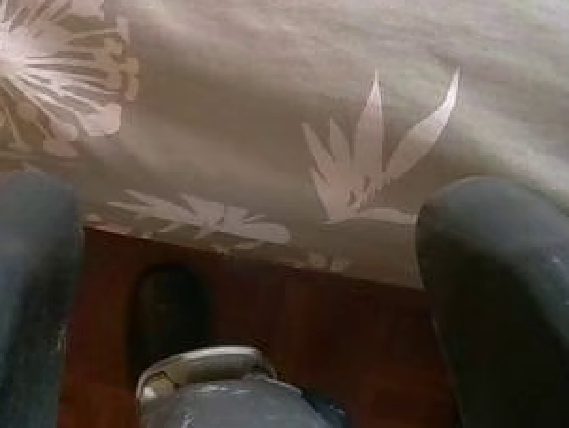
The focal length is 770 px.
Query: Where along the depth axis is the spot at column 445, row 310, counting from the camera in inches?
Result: 4.0 inches.
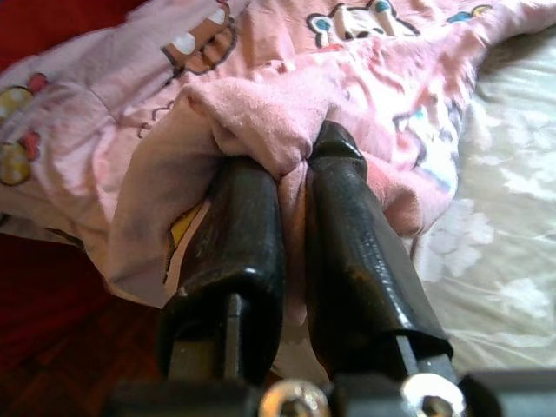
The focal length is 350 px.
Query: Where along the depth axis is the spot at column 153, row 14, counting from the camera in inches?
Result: 23.1 inches.
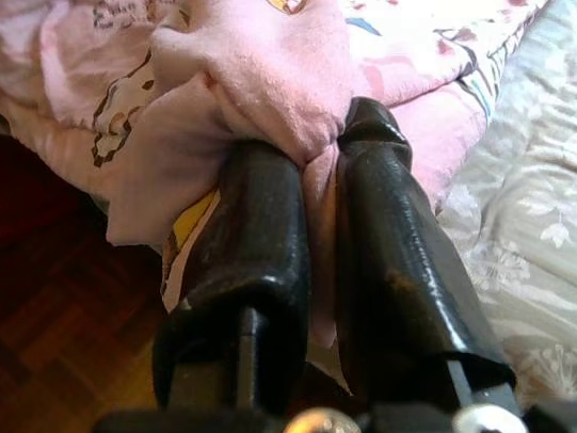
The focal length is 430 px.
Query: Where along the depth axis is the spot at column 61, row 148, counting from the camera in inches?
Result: 18.9 inches.
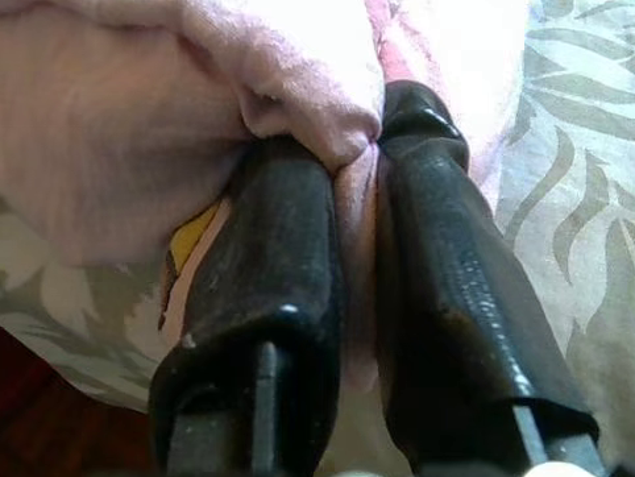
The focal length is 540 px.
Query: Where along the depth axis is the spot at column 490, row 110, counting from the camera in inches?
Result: 5.8 inches.
